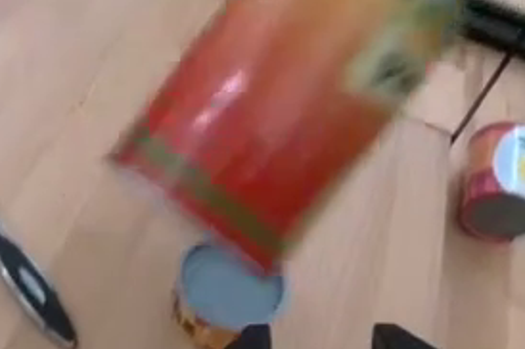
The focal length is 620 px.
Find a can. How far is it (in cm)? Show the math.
Pixel: (499, 186)
Edges: (500, 123), (500, 240)
Apparent size = 240 - 123 = 117 px
Physical size ≈ 10.0 cm
Depth = focal length * physical size / apparent size = 620 * 10.0 / 117 = 53.0 cm
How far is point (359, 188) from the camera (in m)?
0.463
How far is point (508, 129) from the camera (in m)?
0.525
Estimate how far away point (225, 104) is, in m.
0.177
